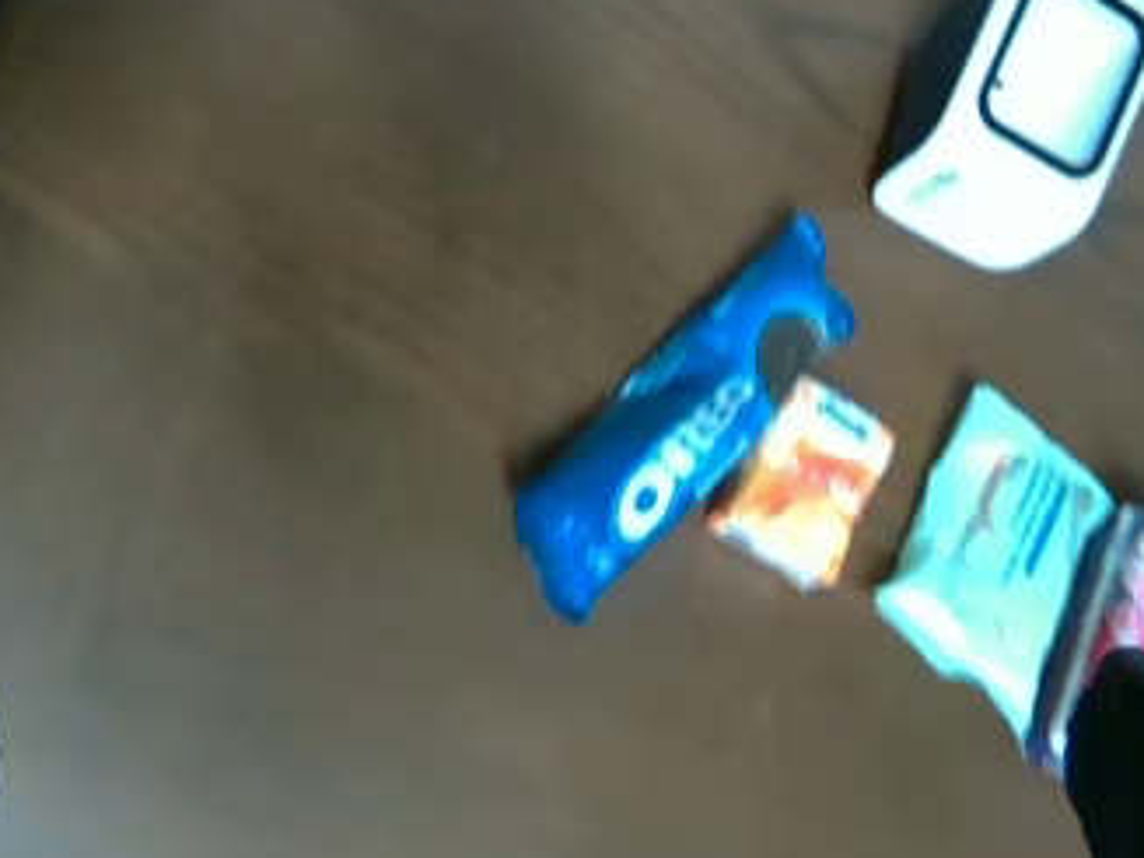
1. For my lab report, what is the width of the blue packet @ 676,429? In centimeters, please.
approx. 5.6 cm
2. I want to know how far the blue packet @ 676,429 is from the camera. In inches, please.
approx. 17.1 in
